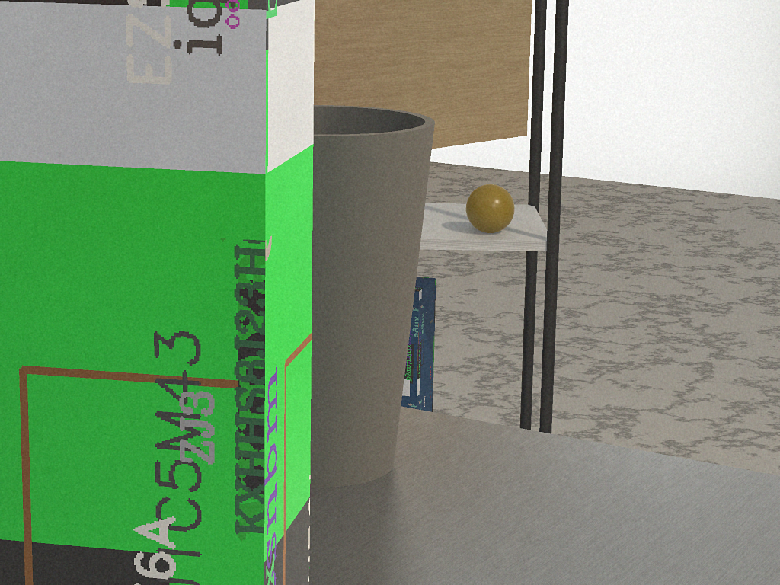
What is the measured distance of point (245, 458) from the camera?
32.7 cm

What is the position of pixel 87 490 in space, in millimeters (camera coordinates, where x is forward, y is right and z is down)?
(334, -55, 36)

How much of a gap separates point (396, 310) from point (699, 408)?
2.57m

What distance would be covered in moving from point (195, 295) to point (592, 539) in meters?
0.24

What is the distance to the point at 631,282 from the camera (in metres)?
4.01

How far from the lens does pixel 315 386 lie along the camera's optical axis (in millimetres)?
562

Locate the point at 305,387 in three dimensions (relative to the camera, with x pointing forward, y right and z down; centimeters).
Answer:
(35.6, -1.6, 1.8)

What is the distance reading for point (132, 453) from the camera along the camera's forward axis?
33.1 cm

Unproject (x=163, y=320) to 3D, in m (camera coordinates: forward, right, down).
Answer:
(0.324, -0.040, 0.005)

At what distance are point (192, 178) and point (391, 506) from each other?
257 mm

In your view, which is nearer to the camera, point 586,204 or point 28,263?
point 28,263

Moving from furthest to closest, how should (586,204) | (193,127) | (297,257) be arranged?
(586,204) → (297,257) → (193,127)

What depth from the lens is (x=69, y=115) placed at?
1.047ft

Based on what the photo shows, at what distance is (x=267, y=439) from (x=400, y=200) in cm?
23.5

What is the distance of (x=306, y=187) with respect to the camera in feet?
1.14

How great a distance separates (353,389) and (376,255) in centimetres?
4.3

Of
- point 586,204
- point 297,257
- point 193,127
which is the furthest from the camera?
point 586,204

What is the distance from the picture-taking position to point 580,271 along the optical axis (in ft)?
13.51

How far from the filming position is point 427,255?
4.26m

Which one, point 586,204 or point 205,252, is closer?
point 205,252

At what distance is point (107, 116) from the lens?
31.8cm

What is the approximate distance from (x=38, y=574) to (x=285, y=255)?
76 millimetres
